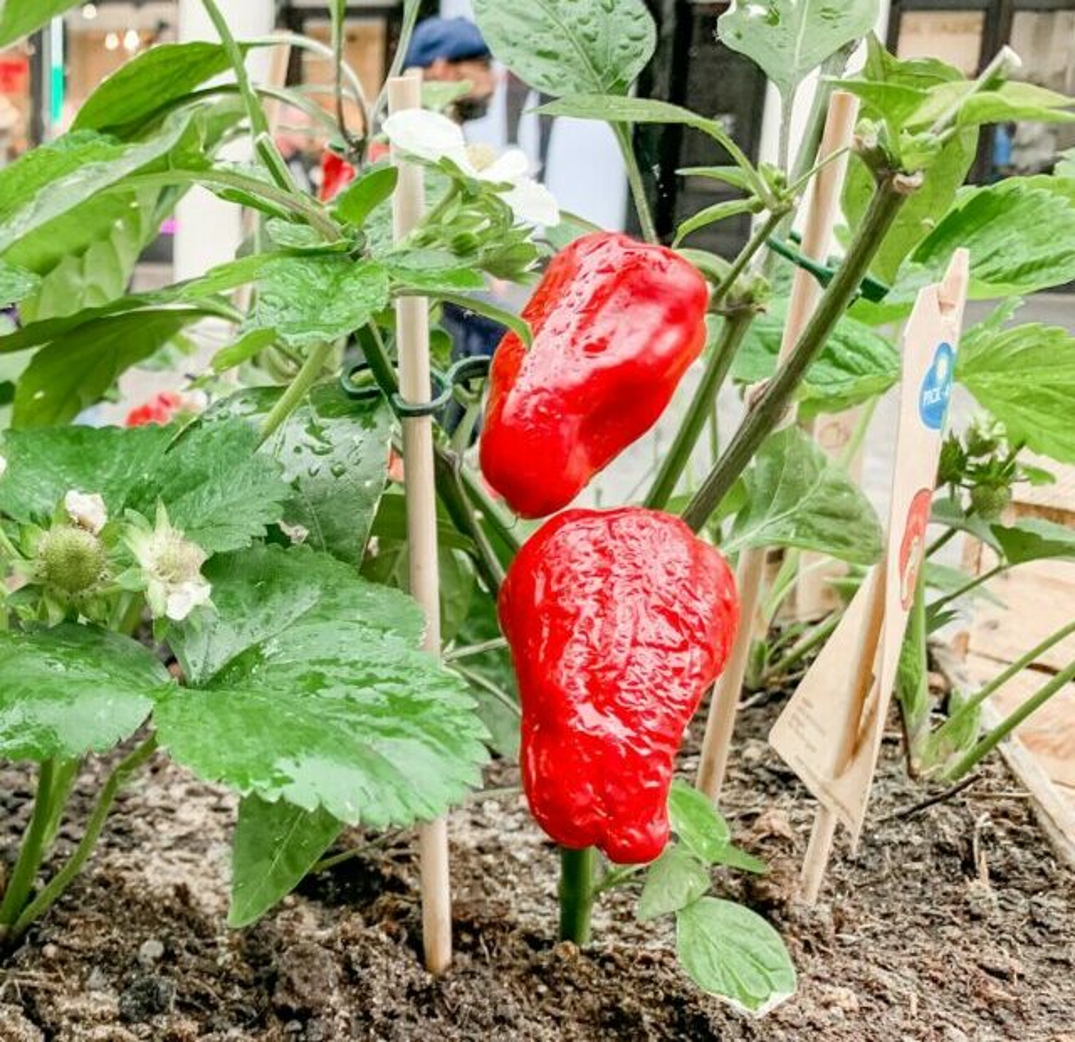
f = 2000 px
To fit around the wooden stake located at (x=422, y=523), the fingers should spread seven millimetres.
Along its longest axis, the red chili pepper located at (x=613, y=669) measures seventy-four millimetres.
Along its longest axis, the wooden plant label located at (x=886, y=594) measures one hundred forty-two millimetres.
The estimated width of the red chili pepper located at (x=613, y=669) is forty-four millimetres.
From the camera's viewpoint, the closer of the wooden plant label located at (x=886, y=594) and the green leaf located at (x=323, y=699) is the green leaf.
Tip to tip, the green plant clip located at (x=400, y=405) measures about thirty-six millimetres.
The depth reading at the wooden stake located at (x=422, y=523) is four hundred ninety millimetres.
